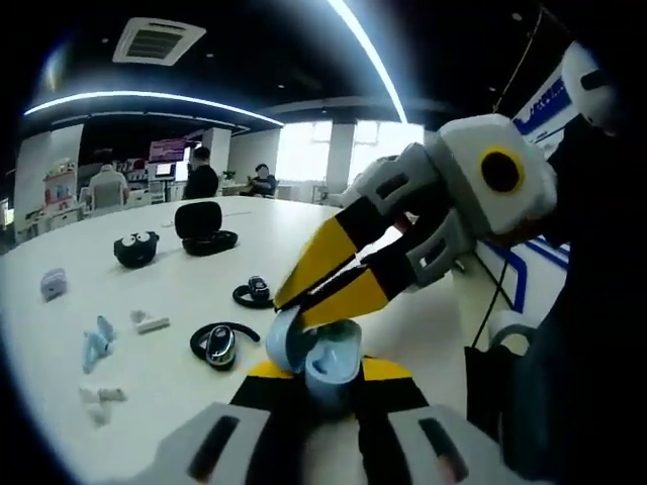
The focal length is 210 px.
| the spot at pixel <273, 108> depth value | 154.6 inches. |
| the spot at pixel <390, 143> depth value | 159.4 inches. |
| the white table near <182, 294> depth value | 6.7 inches. |
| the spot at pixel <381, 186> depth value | 4.3 inches. |
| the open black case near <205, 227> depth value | 11.9 inches. |
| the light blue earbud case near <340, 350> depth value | 3.5 inches. |
